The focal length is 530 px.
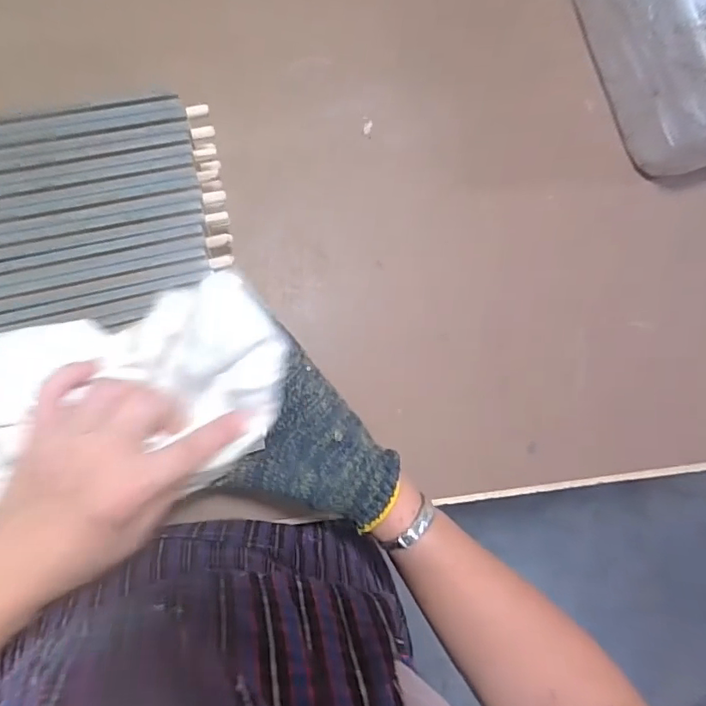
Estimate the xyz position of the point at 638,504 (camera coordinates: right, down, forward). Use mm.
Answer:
(916, 497, 1836)

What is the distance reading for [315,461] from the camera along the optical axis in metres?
0.339

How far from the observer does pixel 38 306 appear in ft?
1.040

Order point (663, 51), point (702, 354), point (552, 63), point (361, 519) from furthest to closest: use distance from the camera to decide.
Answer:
point (702, 354), point (552, 63), point (663, 51), point (361, 519)

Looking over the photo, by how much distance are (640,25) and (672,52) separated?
0.132ft

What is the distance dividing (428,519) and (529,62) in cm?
43.6

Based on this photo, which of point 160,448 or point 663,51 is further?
point 663,51

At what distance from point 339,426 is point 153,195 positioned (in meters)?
0.196

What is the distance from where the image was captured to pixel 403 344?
0.473 m

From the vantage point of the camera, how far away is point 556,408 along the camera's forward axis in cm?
49.8

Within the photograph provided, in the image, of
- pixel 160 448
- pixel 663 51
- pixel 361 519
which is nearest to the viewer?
pixel 160 448

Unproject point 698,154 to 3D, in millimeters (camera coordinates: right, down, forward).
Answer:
(280, -163, 467)

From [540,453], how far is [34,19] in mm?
587

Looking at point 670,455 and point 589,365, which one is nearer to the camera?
point 670,455

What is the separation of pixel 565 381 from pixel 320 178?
0.286 m

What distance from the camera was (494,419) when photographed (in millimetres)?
490

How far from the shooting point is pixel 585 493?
1459 millimetres

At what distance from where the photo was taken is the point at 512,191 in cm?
48.1

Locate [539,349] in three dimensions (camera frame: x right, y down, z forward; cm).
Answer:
(16.1, -0.3, 48.8)

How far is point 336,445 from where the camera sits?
34.9 centimetres

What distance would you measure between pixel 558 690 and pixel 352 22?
547mm

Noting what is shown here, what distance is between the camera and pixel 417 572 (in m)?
0.353
